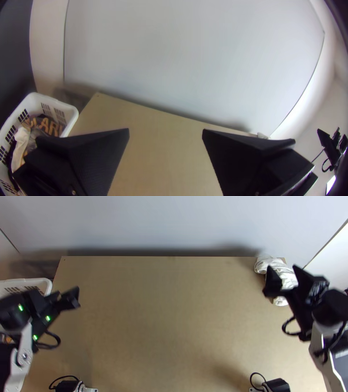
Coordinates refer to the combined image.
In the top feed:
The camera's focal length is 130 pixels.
Query: Depth difference? point (60, 128) vs. point (158, 162). Reply in plain English.
Result: Relative to point (158, 162), point (60, 128) is further back by 6 cm.
Query: Depth difference? point (60, 102) vs. point (110, 191). Reply in plain English.
Result: Relative to point (110, 191), point (60, 102) is further back by 15 cm.
Query: Depth difference? point (156, 49) vs. point (227, 151). Reply in plain English.
Result: Relative to point (227, 151), point (156, 49) is further back by 49 cm.
Query: Length of the straight line joining point (156, 49) and point (158, 162)? Reply in plain English.
Result: The real-world distance between point (156, 49) and point (158, 162) is approximately 48 cm.
Query: If you stretched a string from point (227, 151) straight to point (110, 191), how long would it be? Reply in plain English.
Result: Point (227, 151) and point (110, 191) are 36 cm apart.
Query: How far is point (162, 73) from where the picture was taken? Reply in plain English.
Result: In camera coordinates, point (162, 73) has a depth of 63 cm.
